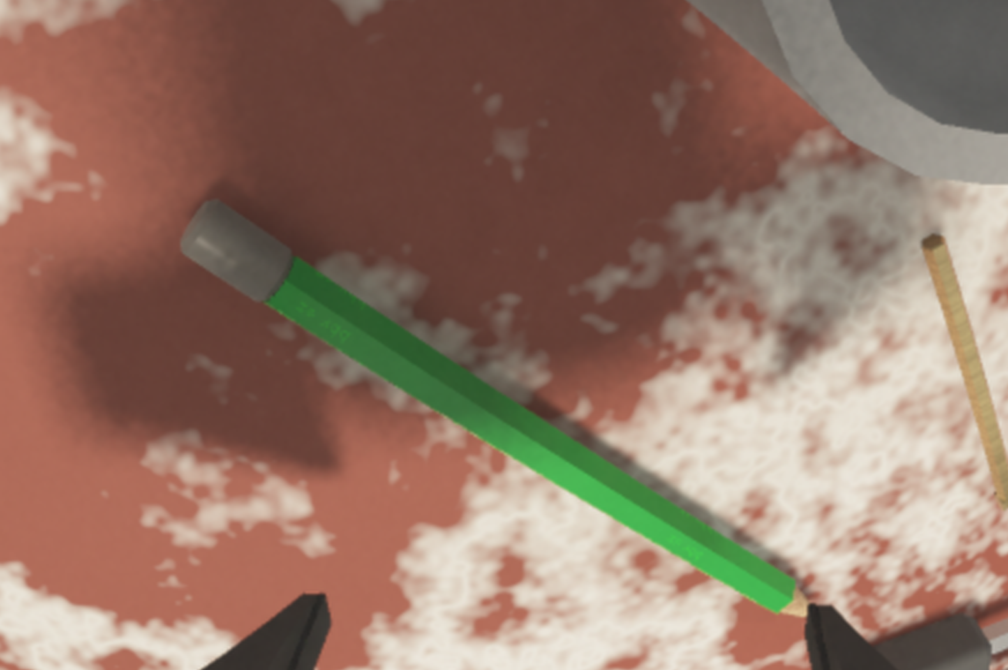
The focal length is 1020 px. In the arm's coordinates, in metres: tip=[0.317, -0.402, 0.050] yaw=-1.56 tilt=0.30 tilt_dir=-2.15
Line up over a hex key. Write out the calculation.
Hex key: at (983, 396)
Spot straight below the gripper: (524, 464)
Gap right in the picture ≈ 0.085 m
Gap up in the picture ≈ 0.002 m
Picture right, in the arm's axes = (cos(yaw), sin(yaw)) = (cos(-1.56), sin(-1.56)) = (0.011, -1.000)
Picture up, in the arm's axes = (-sin(yaw), cos(yaw)) = (1.000, 0.011)
Move = gap right × picture right + gap up × picture up = 0.085 × (0.011, -1.000) + 0.002 × (1.000, 0.011) = (0.003, -0.085) m
New position = tip + move = (0.317, -0.402) + (0.003, -0.085) = (0.320, -0.487) m
Length of the move = √(0.003² + (-0.085)²) = 0.085 m
Already lined up (within 0.02 m)? 0.085 ≥ 0.02, so no
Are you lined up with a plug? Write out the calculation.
Plug: at (962, 661)
Spot straight below the gripper: (524, 464)
Gap right in the picture ≈ 0.092 m
Gap up in the picture ≈ -0.066 m
Picture right, in the arm's axes = (cos(yaw), sin(yaw)) = (cos(-1.56), sin(-1.56)) = (0.011, -1.000)
Picture up, in the arm's axes = (-sin(yaw), cos(yaw)) = (1.000, 0.011)
Move = gap right × picture right + gap up × picture up = 0.092 × (0.011, -1.000) + (-0.066) × (1.000, 0.011) = (-0.065, -0.093) m
New position = tip + move = (0.317, -0.402) + (-0.065, -0.093) = (0.252, -0.495) m
Length of the move = √((-0.065)² + (-0.093)²) = 0.113 m
Lined up (within 0.02 m)? 0.113 ≥ 0.02, so no
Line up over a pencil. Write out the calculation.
Pencil: at (470, 400)
Spot straight below the gripper: (524, 464)
Gap right in the picture ≈ -0.008 m
Gap up in the picture ≈ 0.020 m
Picture right, in the arm's axes = (cos(yaw), sin(yaw)) = (cos(-1.56), sin(-1.56)) = (0.011, -1.000)
Picture up, in the arm's axes = (-sin(yaw), cos(yaw)) = (1.000, 0.011)
Move = gap right × picture right + gap up × picture up = -0.008 × (0.011, -1.000) + 0.020 × (1.000, 0.011) = (0.020, 0.008) m
New position = tip + move = (0.317, -0.402) + (0.020, 0.008) = (0.337, -0.394) m
Length of the move = √(0.020² + 0.008²) = 0.022 m
Already lined up (within 0.02 m)? 0.022 ≥ 0.02, so no
